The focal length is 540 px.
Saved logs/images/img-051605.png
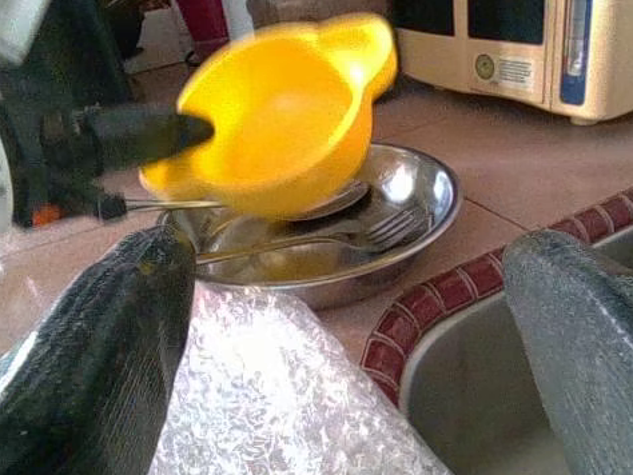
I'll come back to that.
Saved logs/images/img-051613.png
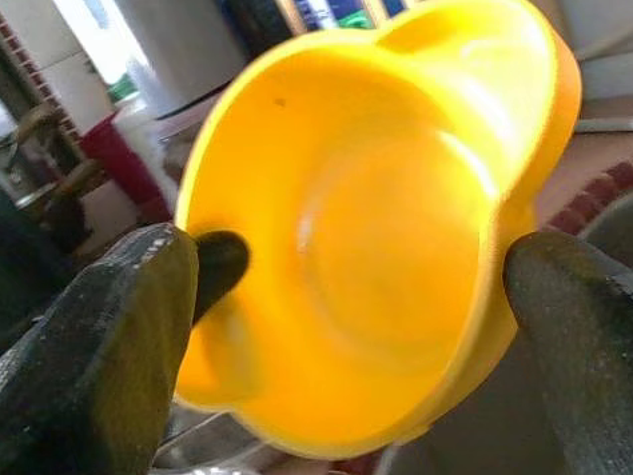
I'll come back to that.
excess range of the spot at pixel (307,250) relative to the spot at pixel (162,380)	11 centimeters
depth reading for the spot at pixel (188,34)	49 centimeters
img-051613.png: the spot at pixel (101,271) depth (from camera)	8 centimeters
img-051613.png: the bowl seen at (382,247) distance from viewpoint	17 centimeters
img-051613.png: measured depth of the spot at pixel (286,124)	17 centimeters
